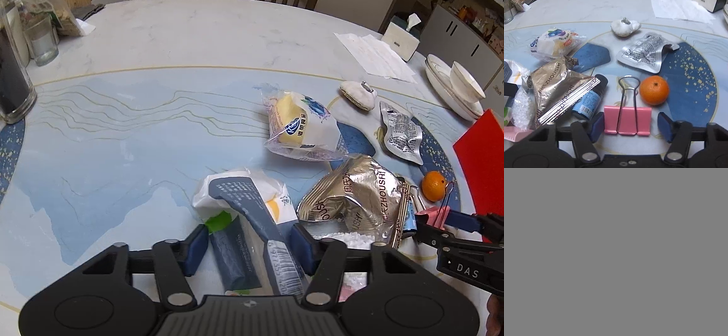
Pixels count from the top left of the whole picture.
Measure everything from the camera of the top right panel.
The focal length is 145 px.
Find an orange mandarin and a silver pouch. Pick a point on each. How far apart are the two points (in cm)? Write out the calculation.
Orange mandarin: at (654, 90), depth: about 16.5 cm
Silver pouch: at (645, 53), depth: about 22.5 cm
Offset in the image plane: about 5.4 cm
Depth offset = 22.5 - 16.5 = 6.0 cm
Total distance = sqrt(offset in the image plane^2 + depth offset^2) = sqrt(5.4^2 + 6.0^2) = 8.1 cm
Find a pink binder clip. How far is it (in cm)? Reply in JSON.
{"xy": [627, 120], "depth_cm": 15.2}
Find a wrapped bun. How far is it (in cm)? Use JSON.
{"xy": [554, 44], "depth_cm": 19.2}
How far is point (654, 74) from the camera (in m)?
0.215
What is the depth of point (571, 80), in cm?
15.8
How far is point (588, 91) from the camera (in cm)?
16.4
